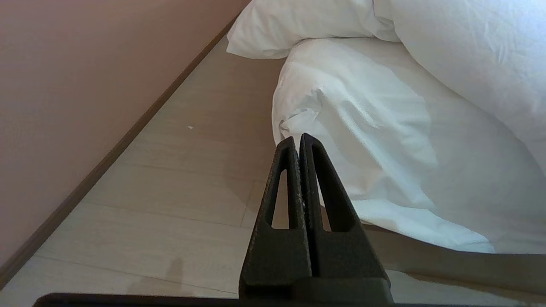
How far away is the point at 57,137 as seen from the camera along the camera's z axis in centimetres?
92.6

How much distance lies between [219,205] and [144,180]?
12.32 inches

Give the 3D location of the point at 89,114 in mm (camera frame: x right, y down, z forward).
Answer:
(-709, -165, 1036)

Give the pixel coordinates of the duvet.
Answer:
[363,128]

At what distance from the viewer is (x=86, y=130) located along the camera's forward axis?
103.0 centimetres

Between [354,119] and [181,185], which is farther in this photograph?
[181,185]

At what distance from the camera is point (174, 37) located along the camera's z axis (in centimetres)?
149.3

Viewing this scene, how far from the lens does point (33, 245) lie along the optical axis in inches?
34.24

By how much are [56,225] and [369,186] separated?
1033 mm

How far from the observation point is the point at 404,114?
1.357 feet

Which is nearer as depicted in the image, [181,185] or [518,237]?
[518,237]

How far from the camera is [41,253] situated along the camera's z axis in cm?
82.8

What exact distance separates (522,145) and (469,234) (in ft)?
0.657

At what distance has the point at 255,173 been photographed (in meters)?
0.981

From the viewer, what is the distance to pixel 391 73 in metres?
0.409

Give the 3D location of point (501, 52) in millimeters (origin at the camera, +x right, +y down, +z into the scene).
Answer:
(258, -121, 313)

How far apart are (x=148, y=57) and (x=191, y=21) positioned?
471 millimetres
